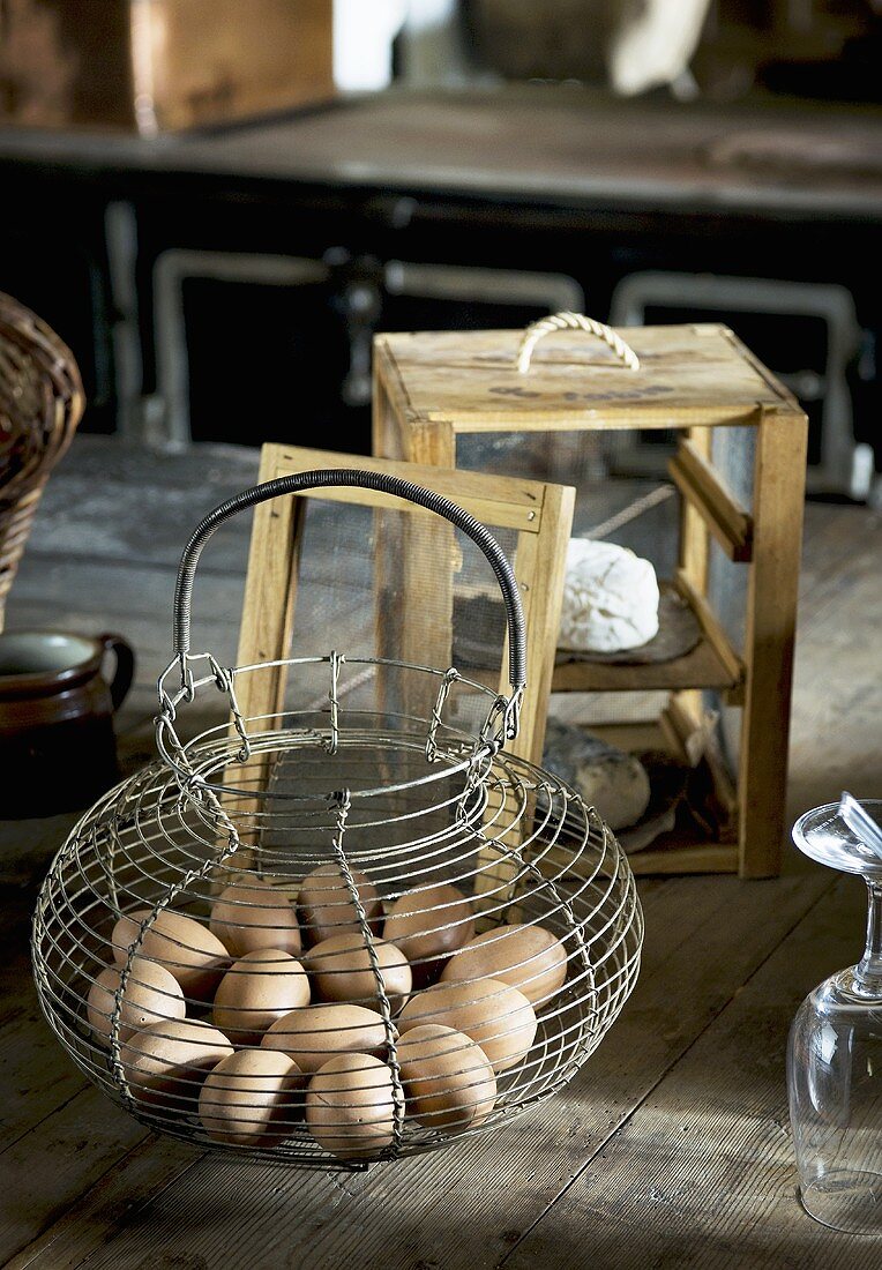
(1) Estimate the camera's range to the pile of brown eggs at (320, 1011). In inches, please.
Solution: about 38.3 in
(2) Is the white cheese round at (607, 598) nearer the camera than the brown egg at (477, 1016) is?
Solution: nope
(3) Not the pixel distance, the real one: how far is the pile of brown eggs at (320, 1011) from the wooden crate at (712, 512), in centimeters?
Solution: about 41.8 cm
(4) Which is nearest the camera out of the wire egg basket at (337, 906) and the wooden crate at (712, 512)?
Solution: the wire egg basket
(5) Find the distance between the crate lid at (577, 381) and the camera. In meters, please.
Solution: about 1.228 m
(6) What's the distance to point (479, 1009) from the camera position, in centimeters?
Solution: about 98.0 cm
